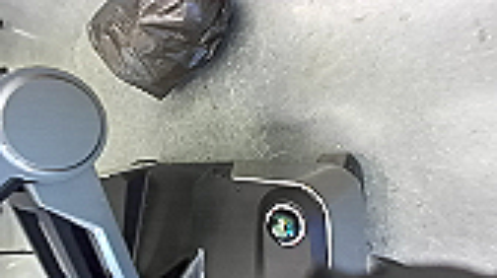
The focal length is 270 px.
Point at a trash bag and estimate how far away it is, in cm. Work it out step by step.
Location: (158, 36)
Edge pixels: (96, 48), (217, 48)
Size in the image = 217 - 96 = 121 px
Physical size ≈ 29.5 cm
Depth = focal length * physical size / size in the image = 270 * 29.5 / 121 = 65.8 cm
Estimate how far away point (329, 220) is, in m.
0.328
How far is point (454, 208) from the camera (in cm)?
47.6
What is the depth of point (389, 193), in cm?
52.9
